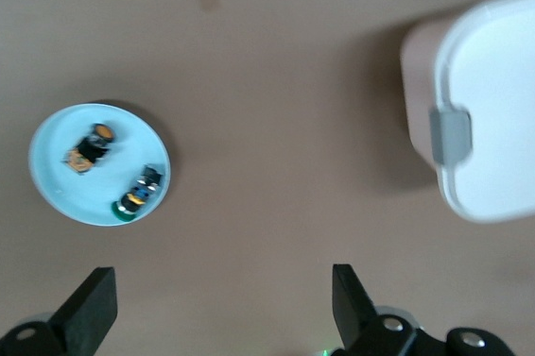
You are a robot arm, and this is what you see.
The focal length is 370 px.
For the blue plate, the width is nineteen centimetres.
